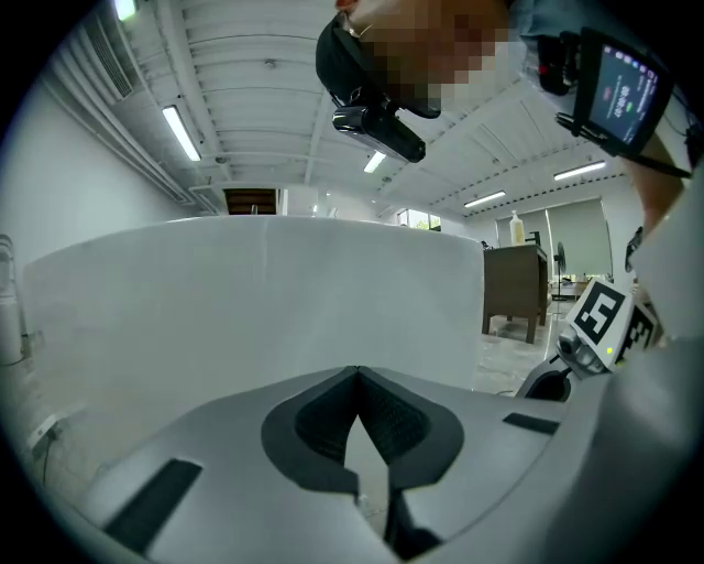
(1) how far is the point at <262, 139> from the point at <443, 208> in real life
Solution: 496 cm
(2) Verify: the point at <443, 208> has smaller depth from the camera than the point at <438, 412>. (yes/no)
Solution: No
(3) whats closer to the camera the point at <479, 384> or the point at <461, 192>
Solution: The point at <479, 384>
